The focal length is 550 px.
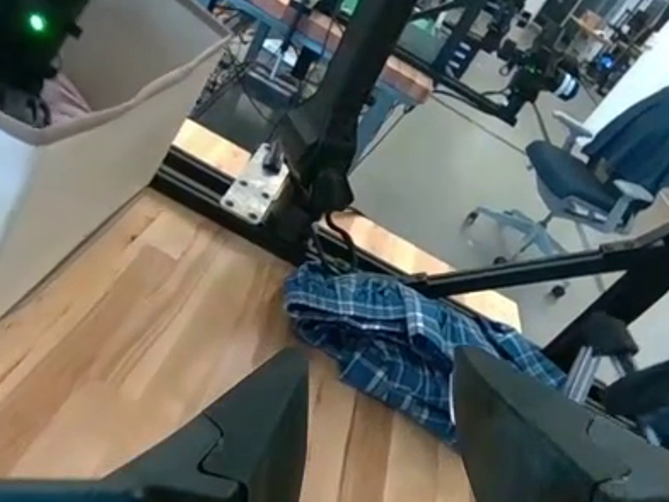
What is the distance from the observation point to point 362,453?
0.493 meters

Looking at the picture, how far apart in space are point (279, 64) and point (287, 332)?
2275 mm

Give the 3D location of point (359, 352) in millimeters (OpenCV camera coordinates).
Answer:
(24, 100, 540)

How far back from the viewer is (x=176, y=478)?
0.186ft

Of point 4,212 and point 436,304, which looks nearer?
point 4,212

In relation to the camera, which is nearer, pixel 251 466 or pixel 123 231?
pixel 251 466

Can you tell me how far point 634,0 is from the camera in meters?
4.347

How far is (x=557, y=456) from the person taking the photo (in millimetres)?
65

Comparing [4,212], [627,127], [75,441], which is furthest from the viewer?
[627,127]

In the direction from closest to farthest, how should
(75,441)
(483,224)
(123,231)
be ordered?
(75,441) → (123,231) → (483,224)

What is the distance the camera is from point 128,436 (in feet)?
1.325

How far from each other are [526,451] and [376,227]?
729mm

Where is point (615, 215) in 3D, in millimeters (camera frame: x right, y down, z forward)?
(1412, -174, 2771)

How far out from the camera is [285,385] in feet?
0.274

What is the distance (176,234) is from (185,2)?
22.9 cm

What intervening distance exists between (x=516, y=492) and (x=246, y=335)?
18.73 inches

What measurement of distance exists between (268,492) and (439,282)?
1.925ft

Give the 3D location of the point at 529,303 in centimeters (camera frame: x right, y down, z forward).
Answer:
(105.1, 28.2, 295.5)

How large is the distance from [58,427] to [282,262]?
0.318 m

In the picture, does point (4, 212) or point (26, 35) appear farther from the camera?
point (26, 35)

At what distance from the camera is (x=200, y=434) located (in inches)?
2.65

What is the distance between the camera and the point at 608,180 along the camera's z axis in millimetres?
2927

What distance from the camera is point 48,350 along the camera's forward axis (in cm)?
42.4
